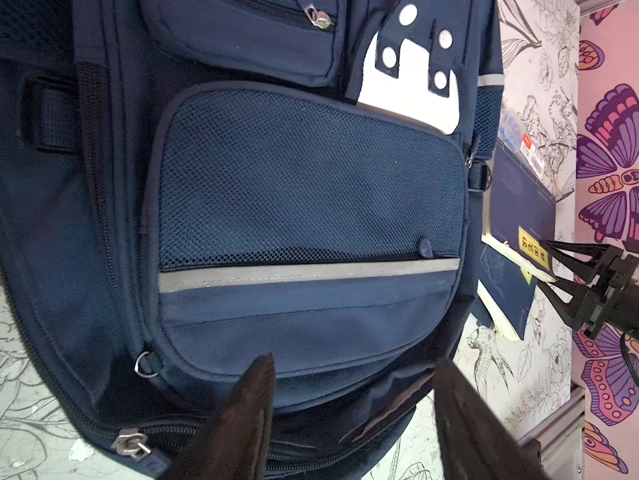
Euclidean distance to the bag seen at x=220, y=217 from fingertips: 0.11 m
